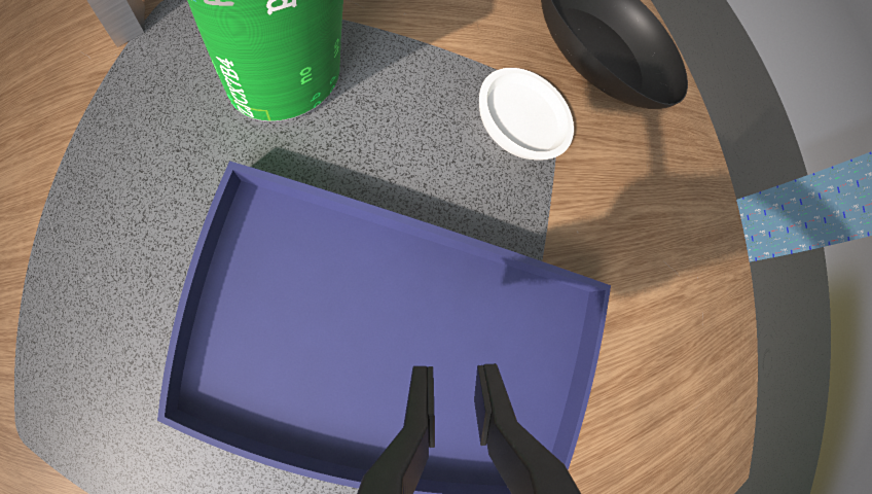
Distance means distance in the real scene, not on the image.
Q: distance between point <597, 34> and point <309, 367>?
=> Roughly 0.360 metres
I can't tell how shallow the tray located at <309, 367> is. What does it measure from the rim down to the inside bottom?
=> Roughly 0.016 metres
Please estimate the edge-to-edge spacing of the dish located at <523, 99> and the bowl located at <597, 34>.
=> Roughly 0.028 metres
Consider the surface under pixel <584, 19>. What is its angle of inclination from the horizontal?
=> Roughly 0 deg
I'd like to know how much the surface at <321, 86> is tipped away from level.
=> Roughly 90 deg
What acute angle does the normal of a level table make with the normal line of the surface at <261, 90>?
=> Roughly 90 deg
